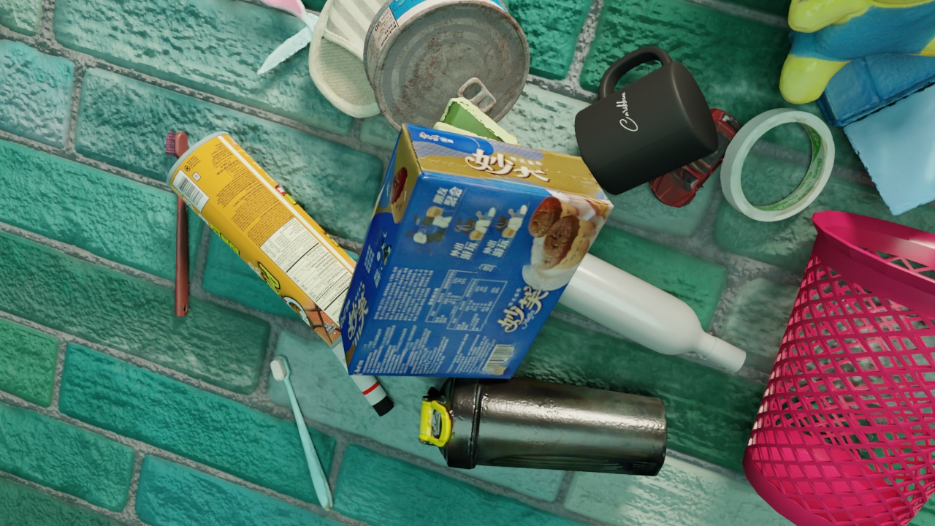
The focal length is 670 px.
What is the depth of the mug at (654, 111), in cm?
55.1
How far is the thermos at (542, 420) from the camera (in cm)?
62.3
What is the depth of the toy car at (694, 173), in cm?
57.7
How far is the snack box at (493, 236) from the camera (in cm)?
54.0
